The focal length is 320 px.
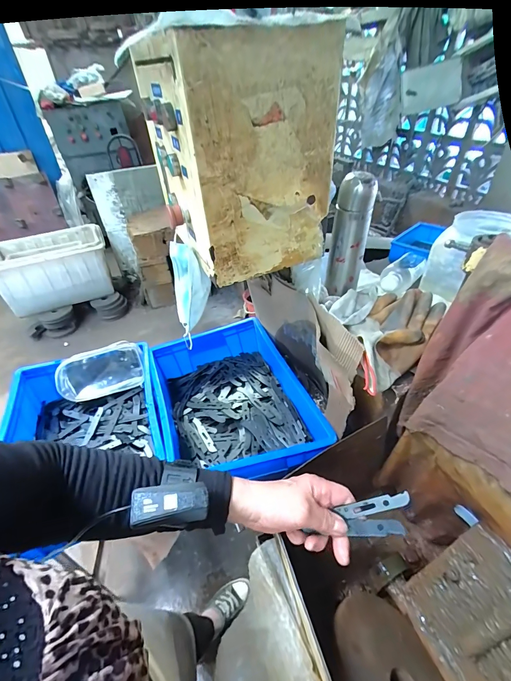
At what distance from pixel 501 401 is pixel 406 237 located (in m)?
0.67

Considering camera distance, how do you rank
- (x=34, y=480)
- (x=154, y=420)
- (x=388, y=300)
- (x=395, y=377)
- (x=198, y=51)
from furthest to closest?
1. (x=154, y=420)
2. (x=388, y=300)
3. (x=395, y=377)
4. (x=198, y=51)
5. (x=34, y=480)

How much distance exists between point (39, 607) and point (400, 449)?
0.45 meters

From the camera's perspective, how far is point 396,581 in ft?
1.47

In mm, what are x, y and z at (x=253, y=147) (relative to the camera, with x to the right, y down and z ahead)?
(-2, -246, 403)

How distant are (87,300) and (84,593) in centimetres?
214.4

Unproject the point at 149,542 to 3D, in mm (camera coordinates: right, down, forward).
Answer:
(-336, 642, 1006)

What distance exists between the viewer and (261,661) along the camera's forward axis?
435mm

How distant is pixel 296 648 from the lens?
1.271 ft

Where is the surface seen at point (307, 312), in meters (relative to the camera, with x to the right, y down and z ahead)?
(0.103, -0.055, 0.624)

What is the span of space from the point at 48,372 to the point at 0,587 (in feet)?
2.24

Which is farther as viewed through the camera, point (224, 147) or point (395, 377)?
point (395, 377)

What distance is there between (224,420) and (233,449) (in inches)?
3.13

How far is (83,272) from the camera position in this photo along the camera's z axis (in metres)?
1.93

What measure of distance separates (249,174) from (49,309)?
6.683 ft

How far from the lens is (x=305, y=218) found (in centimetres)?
48.8

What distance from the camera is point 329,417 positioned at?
590 millimetres

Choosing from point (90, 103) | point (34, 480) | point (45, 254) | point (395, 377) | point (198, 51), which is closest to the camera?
point (34, 480)

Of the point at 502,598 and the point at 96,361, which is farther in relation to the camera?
the point at 96,361

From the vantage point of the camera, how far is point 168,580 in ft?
3.51

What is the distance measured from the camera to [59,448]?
0.32m

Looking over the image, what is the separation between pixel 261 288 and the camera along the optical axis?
2.311 ft

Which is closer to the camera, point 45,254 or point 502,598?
point 502,598
